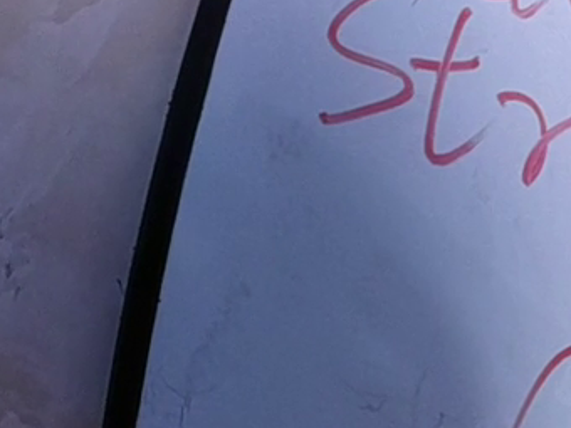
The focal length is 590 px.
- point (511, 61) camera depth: 135 mm
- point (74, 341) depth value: 101 mm
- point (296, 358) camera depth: 108 mm
